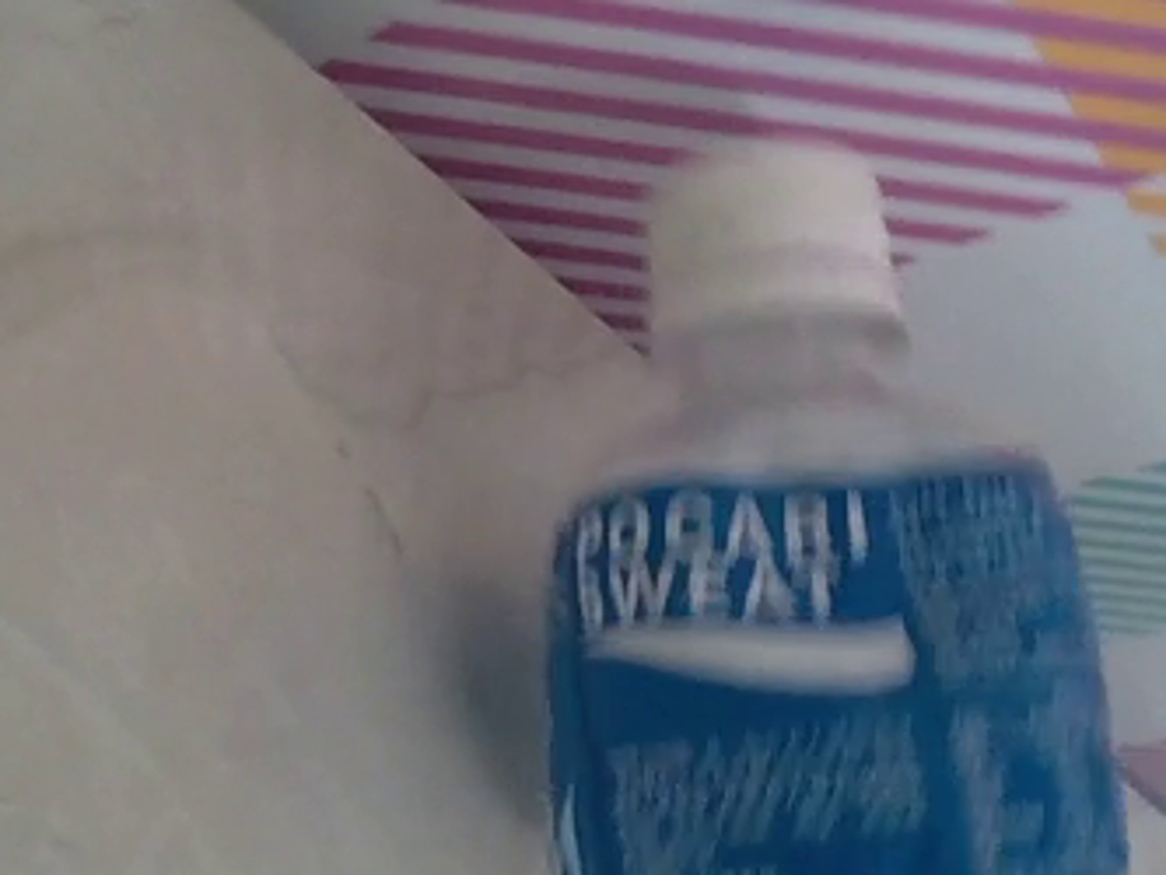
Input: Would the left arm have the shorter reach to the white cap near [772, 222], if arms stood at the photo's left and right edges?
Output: no
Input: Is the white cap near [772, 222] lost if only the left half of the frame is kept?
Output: yes
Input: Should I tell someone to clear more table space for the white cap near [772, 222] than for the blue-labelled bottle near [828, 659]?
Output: no
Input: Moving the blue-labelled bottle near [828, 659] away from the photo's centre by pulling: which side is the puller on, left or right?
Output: right
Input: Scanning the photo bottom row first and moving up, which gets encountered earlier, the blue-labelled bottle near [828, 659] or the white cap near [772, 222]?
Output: the blue-labelled bottle
